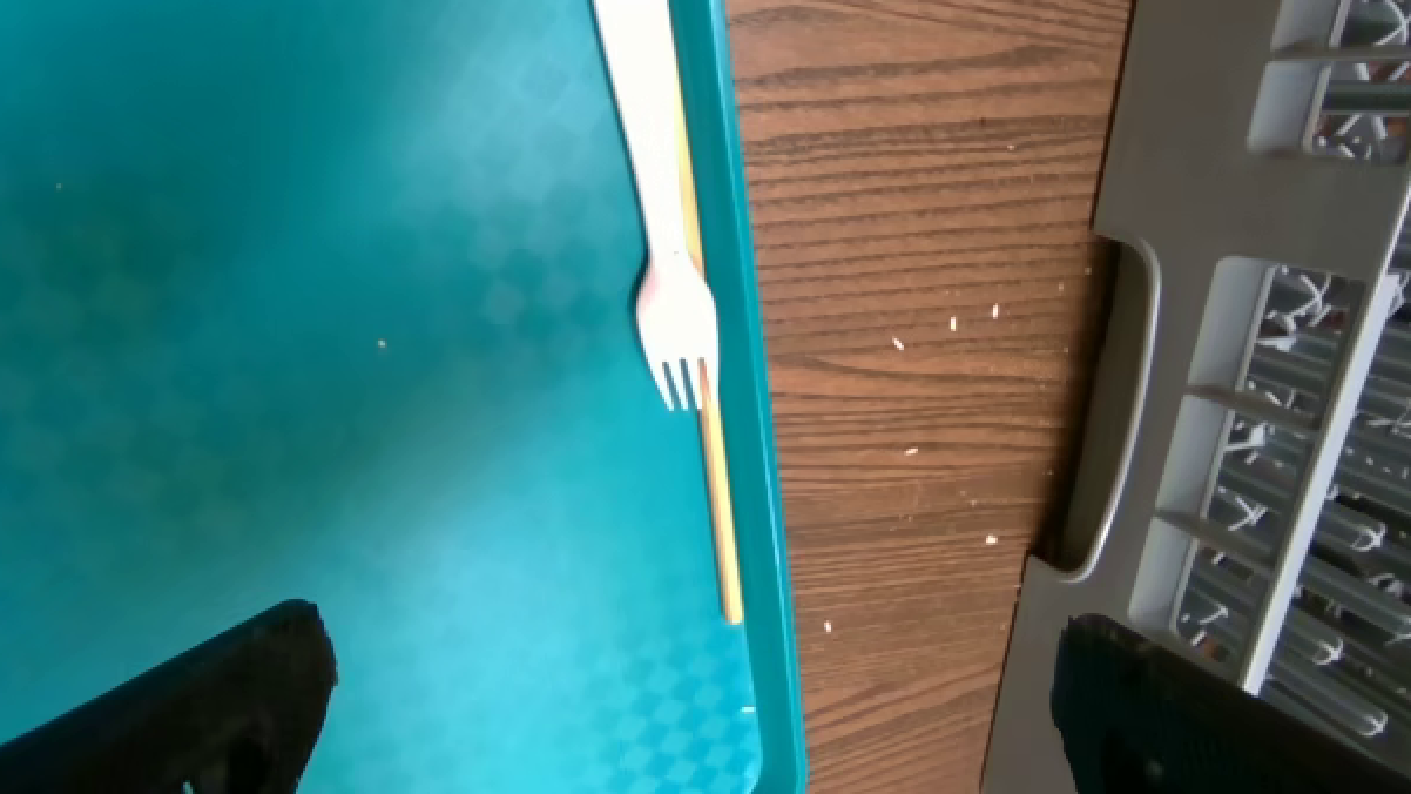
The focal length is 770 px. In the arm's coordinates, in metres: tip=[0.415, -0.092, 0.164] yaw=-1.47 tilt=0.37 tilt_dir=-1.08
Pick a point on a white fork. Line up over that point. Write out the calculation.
White fork: at (649, 113)
Spot straight below the gripper: (520, 323)
Gap right in the picture: about 0.041 m
Gap up in the picture: about 0.064 m
Picture right, in the arm's axes = (cos(yaw), sin(yaw)) = (cos(-1.47), sin(-1.47)) = (0.101, -0.995)
Picture up, in the arm's axes = (-sin(yaw), cos(yaw)) = (0.995, 0.101)
Move = gap right * picture right + gap up * picture up = 0.041 * (0.101, -0.995) + 0.064 * (0.995, 0.101) = (0.068, -0.034) m
Goal = tip + move = (0.415, -0.092) + (0.068, -0.034) = (0.483, -0.126) m
Distance to move = sqrt(0.068^2 + (-0.034)^2) = 0.076 m
Lined up before the move (within 0.02 m)? 0.076 >= 0.02, so no
